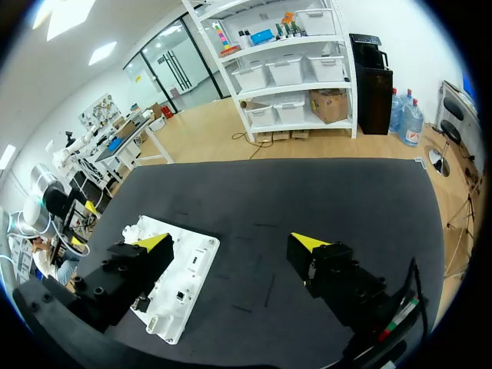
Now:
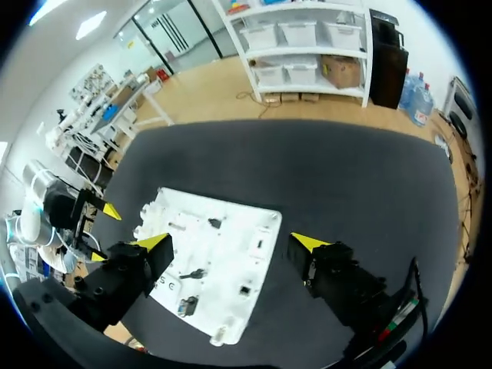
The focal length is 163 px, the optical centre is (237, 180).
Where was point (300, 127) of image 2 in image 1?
[252, 166]
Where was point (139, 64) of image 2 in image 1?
[145, 99]
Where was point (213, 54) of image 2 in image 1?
[214, 94]
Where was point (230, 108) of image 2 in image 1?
[225, 149]
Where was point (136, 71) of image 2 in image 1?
[142, 106]
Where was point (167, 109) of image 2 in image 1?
[169, 147]
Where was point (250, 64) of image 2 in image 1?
[242, 105]
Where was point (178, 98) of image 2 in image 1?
[180, 137]
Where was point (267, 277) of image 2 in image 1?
[203, 290]
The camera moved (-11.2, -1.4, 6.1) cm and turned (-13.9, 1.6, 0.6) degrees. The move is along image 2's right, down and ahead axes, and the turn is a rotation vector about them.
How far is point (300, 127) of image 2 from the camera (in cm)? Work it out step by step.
Match in image 1: (252, 166)
Lens distortion: too large to triangulate
Estimated depth ≈ 32.2 cm
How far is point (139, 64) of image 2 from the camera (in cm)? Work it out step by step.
Match in image 1: (145, 99)
Lens distortion: too large to triangulate
Estimated depth ≈ 265.7 cm
